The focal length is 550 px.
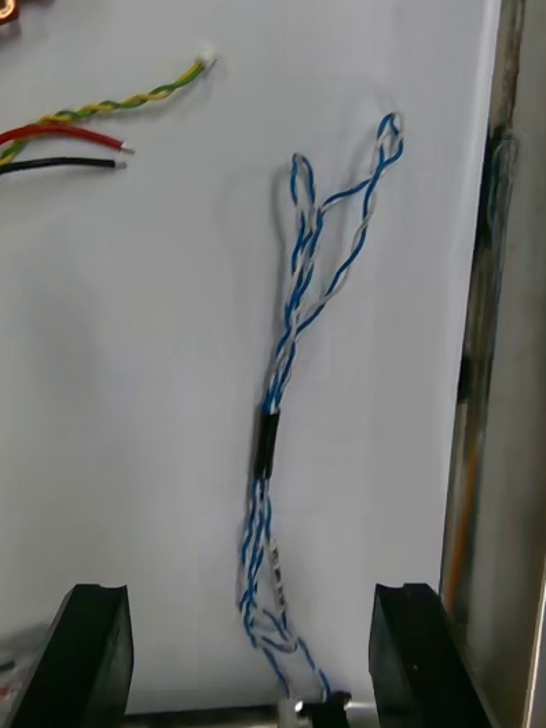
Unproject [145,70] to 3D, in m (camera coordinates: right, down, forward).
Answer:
(-0.029, -0.068, 0.120)

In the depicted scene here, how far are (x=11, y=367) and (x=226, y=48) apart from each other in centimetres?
9.3

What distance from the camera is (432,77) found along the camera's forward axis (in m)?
0.13

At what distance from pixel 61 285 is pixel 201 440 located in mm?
54

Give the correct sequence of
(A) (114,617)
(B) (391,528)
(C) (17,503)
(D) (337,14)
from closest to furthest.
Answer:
(A) (114,617) → (D) (337,14) → (C) (17,503) → (B) (391,528)

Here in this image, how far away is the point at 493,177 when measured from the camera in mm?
137

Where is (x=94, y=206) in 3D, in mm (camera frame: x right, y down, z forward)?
(-43, -38, 126)

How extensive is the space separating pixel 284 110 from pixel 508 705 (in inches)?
6.73

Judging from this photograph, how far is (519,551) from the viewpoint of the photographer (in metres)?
0.15

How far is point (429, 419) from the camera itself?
157 millimetres

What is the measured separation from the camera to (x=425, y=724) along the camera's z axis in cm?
7.6

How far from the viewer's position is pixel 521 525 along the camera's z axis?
144 mm

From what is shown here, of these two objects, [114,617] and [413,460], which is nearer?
[114,617]

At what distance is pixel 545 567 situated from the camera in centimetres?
13.9

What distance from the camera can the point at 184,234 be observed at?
13.2 cm

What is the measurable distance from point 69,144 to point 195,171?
3.0cm

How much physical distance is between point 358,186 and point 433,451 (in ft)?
0.26

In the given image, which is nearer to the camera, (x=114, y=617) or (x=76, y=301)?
(x=114, y=617)

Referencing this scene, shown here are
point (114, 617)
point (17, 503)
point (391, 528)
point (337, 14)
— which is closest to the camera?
point (114, 617)

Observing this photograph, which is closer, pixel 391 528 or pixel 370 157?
pixel 370 157

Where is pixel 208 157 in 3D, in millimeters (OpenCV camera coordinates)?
(-16, -50, 127)

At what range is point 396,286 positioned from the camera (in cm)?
14.4

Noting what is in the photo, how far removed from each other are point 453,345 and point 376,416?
0.03 meters
